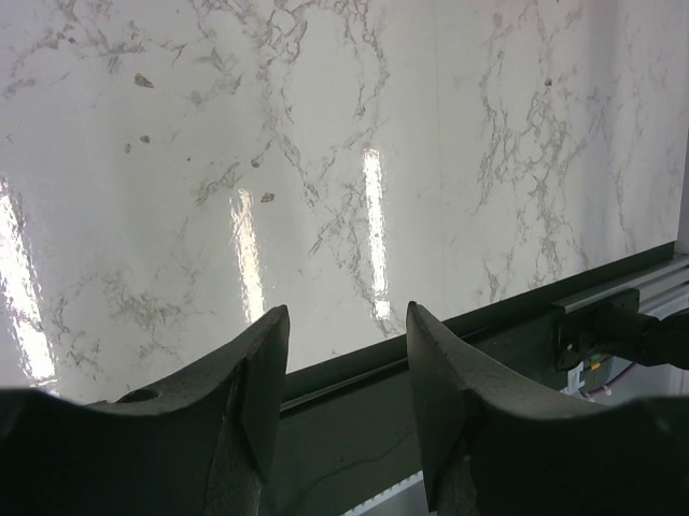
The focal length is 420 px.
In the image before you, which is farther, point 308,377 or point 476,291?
point 476,291

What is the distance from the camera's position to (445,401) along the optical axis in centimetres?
8.8

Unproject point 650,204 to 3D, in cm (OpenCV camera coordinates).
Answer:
(43.7, -8.0, 60.8)

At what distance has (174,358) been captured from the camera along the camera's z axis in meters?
0.286

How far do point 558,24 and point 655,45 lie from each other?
0.215 metres

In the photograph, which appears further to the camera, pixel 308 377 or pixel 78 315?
pixel 308 377

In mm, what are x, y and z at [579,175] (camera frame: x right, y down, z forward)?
(275, -101, 503)

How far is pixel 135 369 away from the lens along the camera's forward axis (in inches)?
10.77

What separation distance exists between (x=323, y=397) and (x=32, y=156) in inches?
10.37

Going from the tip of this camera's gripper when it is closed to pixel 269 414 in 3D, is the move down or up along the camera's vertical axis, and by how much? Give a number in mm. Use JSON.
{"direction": "down", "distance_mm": 22}

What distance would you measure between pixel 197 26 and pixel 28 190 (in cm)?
13.9

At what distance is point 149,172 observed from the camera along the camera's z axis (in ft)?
0.853

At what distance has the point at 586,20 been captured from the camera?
46.6 centimetres

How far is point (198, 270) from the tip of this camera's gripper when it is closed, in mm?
170

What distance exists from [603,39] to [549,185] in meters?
0.189

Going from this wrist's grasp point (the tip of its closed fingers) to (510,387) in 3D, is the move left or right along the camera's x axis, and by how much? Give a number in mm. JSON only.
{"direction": "right", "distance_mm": 31}

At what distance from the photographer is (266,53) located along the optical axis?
0.287 meters

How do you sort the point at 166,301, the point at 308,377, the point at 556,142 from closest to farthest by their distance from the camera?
1. the point at 166,301
2. the point at 308,377
3. the point at 556,142

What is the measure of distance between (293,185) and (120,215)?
117 mm

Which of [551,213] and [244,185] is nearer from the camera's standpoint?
[244,185]

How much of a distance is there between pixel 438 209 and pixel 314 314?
0.152 metres

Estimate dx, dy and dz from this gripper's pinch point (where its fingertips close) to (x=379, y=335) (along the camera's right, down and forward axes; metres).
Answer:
(0.027, 0.049, 0.228)

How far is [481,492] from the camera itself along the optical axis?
6.9cm

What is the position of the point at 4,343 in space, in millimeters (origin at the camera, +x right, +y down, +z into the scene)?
(-195, 47, 235)

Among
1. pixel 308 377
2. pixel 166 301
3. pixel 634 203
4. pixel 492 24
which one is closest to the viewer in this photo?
pixel 166 301

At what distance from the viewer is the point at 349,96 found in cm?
32.5

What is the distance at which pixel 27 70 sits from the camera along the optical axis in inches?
8.74
